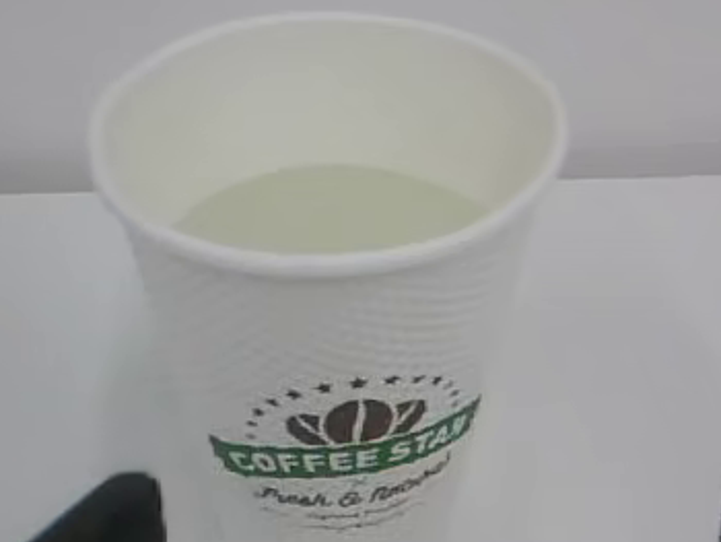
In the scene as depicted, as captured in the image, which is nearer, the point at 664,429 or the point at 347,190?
the point at 347,190

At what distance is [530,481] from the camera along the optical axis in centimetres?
27.2

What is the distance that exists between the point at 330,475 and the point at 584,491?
98mm

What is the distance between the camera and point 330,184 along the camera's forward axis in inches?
8.95

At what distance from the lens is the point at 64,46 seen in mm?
363

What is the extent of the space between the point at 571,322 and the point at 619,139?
11.1 centimetres

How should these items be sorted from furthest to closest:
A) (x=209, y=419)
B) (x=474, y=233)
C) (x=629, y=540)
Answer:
(x=629, y=540), (x=209, y=419), (x=474, y=233)

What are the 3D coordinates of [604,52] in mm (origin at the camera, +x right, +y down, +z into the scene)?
(91, -82, 375)

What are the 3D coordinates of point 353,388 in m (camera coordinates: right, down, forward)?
(-0.001, 0.021, 0.180)

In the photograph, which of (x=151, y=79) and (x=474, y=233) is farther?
(x=151, y=79)

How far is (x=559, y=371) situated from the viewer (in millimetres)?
306

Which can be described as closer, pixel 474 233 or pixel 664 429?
pixel 474 233

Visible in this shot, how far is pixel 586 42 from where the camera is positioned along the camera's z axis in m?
0.372

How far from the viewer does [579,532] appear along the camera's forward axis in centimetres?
25.9

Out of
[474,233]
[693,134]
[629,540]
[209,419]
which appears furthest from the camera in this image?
[693,134]

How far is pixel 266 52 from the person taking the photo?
216mm

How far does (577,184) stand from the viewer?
387mm

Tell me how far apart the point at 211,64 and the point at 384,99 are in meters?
0.038

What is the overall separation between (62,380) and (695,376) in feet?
0.620

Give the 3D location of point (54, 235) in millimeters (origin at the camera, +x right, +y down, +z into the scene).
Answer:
(-106, -12, 360)

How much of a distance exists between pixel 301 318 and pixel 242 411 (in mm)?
33

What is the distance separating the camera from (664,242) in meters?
0.359

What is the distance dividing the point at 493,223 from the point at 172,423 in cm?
15.5
